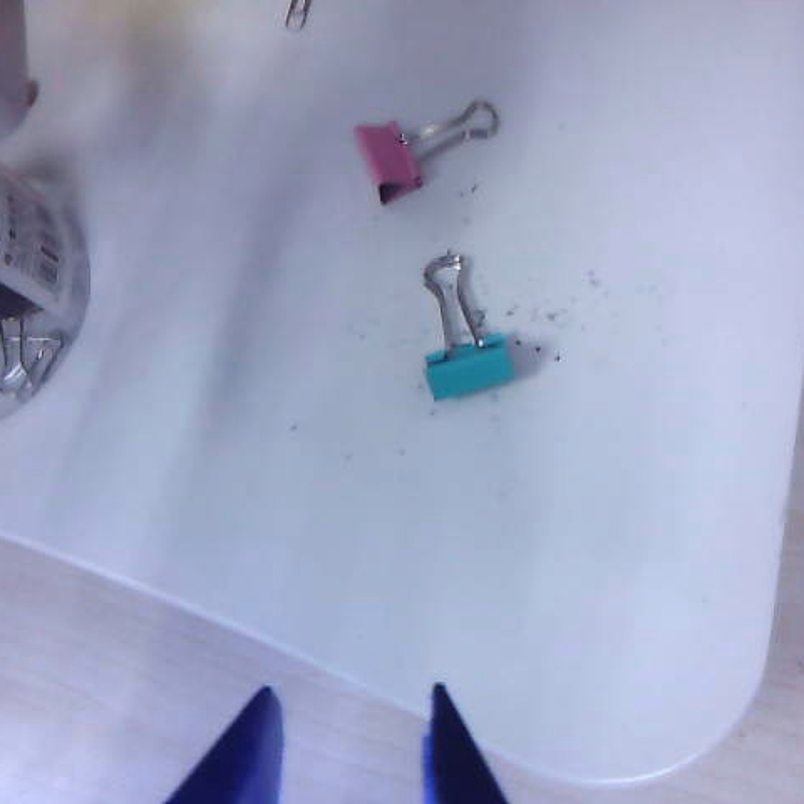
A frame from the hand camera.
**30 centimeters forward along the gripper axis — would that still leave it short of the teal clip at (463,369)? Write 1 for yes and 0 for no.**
0

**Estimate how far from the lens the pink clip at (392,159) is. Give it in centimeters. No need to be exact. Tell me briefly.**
Somewhere near 26 centimeters.

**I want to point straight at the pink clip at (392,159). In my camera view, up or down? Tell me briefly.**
Shift up, then it points at the pink clip at (392,159).

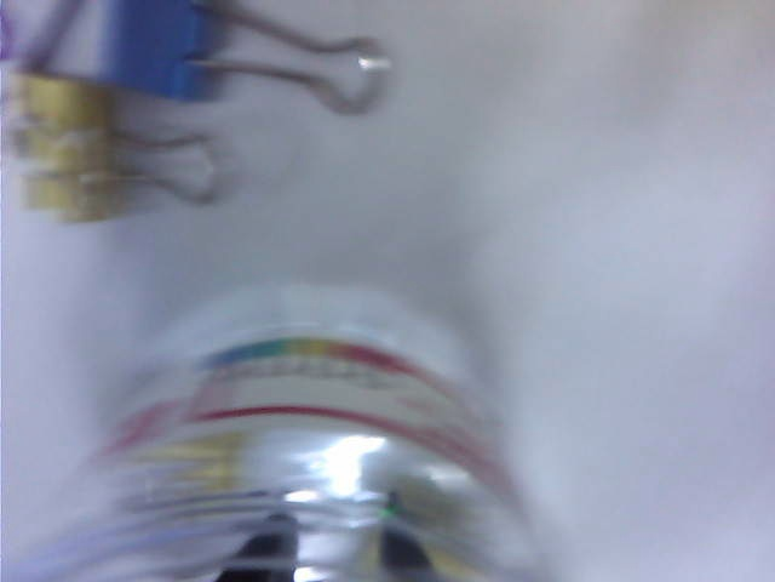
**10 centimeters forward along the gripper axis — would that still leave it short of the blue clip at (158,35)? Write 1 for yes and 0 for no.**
0

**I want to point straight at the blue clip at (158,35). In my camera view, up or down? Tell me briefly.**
Shift up, then it points at the blue clip at (158,35).

